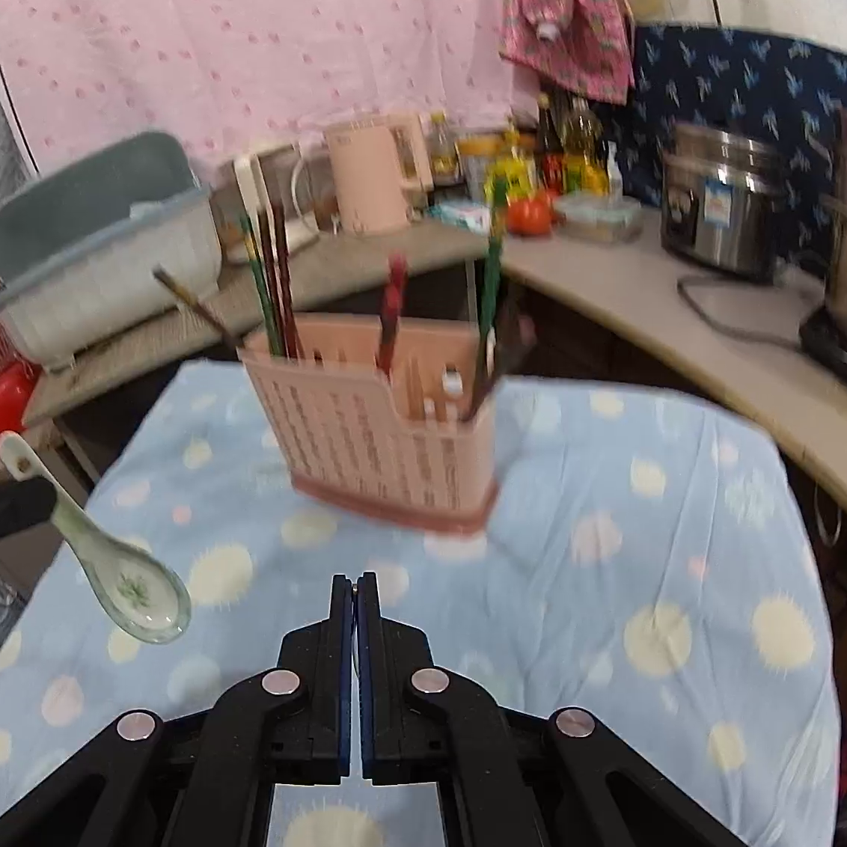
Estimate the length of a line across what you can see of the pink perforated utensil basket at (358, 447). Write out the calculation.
Actual size ≈ 15.9 cm
Opposite edges: (362, 514), (375, 319)
Size in the image = √((375 - 362)² + (514 - 319)²) = 195 px
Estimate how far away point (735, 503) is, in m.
0.289
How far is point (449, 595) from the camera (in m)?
0.316
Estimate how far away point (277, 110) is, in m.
0.713
